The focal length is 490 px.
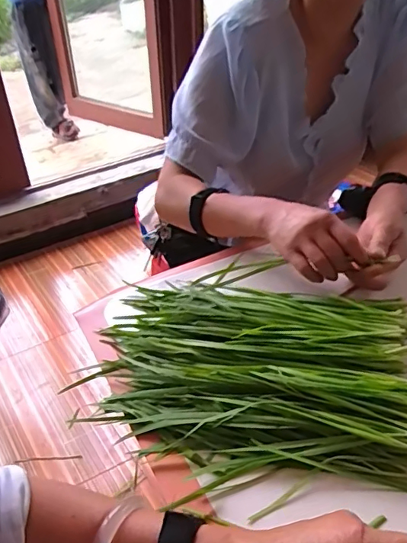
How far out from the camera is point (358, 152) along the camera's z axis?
0.943m

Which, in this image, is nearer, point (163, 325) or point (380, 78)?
point (163, 325)

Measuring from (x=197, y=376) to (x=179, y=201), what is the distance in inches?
13.62

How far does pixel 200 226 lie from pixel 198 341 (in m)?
0.237

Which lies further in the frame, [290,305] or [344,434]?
[290,305]

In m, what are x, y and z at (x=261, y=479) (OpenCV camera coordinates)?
(0.054, 0.193, 0.428)

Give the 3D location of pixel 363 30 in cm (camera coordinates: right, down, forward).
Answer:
(23.7, -35.1, 87.3)

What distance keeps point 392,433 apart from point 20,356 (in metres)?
1.397

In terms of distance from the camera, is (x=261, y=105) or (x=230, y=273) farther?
(x=261, y=105)

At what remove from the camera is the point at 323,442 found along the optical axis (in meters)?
0.440

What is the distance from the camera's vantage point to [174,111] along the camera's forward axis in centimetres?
84.5

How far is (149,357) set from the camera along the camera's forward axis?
1.789 ft

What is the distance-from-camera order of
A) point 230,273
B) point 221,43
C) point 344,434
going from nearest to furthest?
point 344,434 < point 230,273 < point 221,43

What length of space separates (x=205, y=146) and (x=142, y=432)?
47.8 centimetres

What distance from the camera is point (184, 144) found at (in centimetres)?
80.2

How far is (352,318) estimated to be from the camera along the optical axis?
550 millimetres

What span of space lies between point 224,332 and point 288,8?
0.543m

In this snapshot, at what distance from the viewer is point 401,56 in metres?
0.898

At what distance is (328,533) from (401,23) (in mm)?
844

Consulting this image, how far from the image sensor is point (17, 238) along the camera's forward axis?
202.0 centimetres

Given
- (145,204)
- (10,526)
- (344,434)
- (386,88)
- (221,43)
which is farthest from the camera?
(145,204)

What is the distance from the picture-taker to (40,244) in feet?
7.016

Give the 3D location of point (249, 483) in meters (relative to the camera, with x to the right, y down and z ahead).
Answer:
(0.042, 0.196, 0.425)
